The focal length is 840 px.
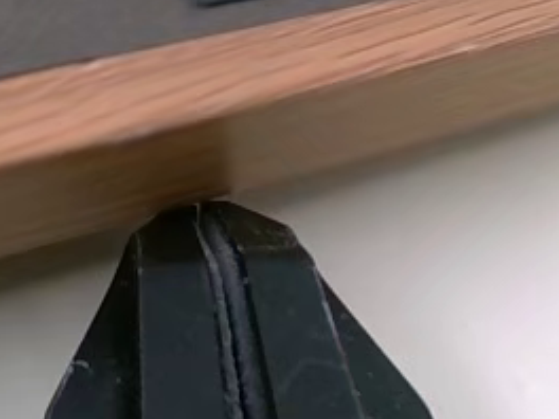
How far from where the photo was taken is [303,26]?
3.67 inches

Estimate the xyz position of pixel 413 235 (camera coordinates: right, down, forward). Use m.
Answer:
(0.018, 0.004, 0.124)

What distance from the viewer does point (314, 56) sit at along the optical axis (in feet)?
0.299

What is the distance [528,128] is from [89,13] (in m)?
0.077

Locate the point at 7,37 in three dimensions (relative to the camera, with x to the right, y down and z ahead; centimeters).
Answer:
(-2.9, -1.9, 8.7)

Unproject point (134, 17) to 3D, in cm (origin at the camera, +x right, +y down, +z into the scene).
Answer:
(-1.7, -2.2, 9.4)

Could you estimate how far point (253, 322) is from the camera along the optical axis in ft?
0.232

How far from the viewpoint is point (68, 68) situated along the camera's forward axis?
82mm

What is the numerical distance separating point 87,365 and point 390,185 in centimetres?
6.8

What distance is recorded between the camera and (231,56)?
3.51 inches

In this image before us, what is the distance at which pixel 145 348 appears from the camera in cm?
6.7

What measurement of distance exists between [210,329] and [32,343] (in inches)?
1.32

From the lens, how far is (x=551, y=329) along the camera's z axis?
0.401ft

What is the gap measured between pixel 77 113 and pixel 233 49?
0.020m

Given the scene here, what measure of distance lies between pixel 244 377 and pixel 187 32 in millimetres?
44

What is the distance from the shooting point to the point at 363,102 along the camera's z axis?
96 millimetres

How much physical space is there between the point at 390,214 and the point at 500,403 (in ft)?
0.094

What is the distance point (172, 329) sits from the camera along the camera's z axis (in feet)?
0.228
